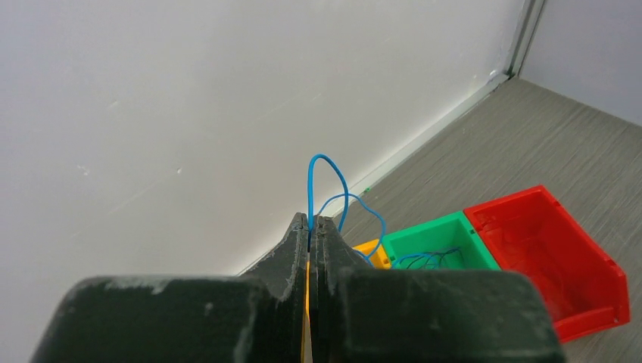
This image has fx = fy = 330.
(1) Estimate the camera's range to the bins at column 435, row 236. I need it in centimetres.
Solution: The bins at column 435, row 236 sits about 46cm away.
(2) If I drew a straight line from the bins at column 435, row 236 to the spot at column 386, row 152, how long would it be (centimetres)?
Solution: Close to 22cm.
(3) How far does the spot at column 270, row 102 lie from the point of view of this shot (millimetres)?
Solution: Close to 396mm.
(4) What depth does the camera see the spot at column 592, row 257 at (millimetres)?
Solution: About 395mm from the camera.
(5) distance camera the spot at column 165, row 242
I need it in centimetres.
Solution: About 42cm.
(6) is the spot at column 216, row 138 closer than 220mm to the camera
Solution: No
